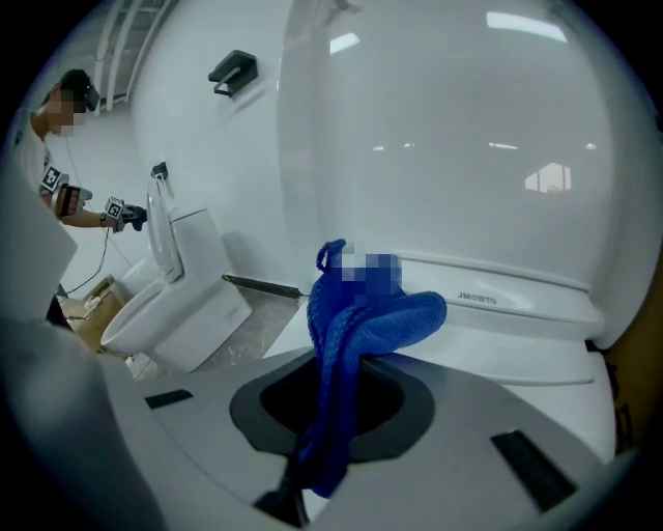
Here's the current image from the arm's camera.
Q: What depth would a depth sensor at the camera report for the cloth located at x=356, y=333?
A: Close to 8.6 cm.
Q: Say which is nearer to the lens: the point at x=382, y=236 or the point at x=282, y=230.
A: The point at x=382, y=236, I think.
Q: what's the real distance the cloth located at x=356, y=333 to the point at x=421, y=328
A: Around 4.1 cm, point to point.
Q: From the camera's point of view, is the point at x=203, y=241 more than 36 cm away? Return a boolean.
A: true
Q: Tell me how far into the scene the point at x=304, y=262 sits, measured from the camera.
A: It's about 17.6 cm away.
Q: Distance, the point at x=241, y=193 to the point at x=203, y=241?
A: The distance is about 28.2 cm.
